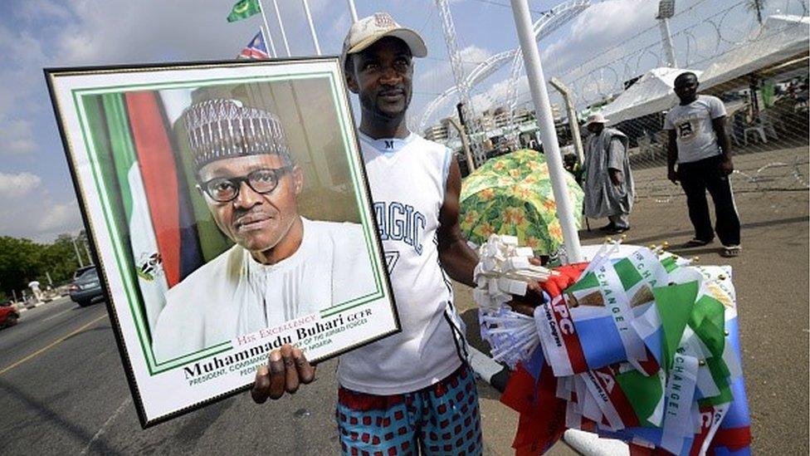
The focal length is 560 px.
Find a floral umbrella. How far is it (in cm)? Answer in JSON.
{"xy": [515, 202], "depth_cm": 384.0}
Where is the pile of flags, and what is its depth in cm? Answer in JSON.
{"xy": [628, 355], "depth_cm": 143.8}
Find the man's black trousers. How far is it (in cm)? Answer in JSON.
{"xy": [720, 198], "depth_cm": 472.3}
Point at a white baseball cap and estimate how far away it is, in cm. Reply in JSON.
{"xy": [380, 31], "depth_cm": 168.2}
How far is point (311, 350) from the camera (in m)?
1.403
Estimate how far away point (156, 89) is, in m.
1.287
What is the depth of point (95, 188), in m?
1.205
